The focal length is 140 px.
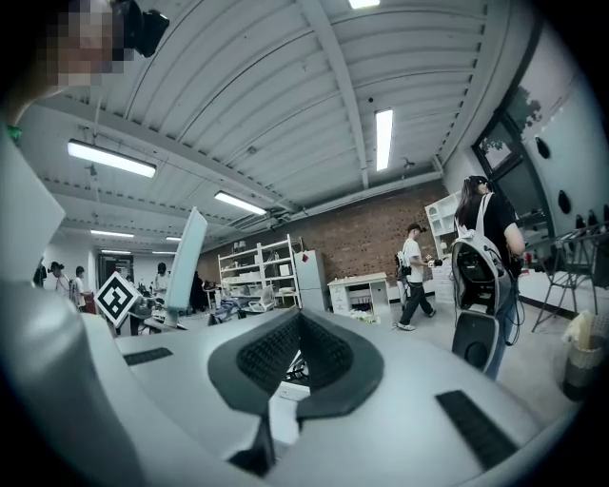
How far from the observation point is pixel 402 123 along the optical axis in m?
1.542

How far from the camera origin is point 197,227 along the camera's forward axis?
259 millimetres

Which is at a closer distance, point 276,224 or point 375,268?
point 375,268

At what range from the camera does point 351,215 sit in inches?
136.90

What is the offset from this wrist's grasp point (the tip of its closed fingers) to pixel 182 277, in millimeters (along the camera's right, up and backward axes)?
(-209, -15, -103)

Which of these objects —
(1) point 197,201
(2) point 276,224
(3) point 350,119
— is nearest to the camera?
(3) point 350,119

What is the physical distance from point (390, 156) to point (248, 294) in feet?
16.161

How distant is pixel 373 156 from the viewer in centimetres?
232.6

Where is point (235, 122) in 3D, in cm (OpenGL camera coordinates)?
(-79.8, 139.9, -134.4)

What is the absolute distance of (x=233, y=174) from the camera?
84.90 inches

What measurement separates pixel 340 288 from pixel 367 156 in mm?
2688

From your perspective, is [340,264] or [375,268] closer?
[375,268]

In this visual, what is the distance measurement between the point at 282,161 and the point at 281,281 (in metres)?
3.094

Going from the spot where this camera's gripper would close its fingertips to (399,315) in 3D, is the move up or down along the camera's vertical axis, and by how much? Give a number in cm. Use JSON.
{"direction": "down", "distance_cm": 136.6}

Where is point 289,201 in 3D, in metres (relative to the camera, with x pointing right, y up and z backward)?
(-0.337, 1.010, -3.722)

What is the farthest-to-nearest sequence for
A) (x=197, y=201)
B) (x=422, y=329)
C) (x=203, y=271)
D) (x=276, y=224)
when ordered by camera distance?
(x=203, y=271), (x=276, y=224), (x=197, y=201), (x=422, y=329)

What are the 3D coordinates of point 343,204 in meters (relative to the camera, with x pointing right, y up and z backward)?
(1.022, 0.871, -3.414)

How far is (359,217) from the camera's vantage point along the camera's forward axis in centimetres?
339.9

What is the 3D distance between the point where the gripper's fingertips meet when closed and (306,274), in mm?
3177

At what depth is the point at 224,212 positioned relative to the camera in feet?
11.952

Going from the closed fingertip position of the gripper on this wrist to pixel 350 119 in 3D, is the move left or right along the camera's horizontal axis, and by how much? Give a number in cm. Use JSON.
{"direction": "right", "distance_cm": 57.6}

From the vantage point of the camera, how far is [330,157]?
7.510ft

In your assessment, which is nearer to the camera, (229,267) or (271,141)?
(271,141)

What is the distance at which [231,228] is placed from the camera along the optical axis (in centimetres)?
453.1

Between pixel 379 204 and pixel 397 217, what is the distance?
1.766ft

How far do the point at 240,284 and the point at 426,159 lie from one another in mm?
6073

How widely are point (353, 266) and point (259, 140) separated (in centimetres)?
319.5
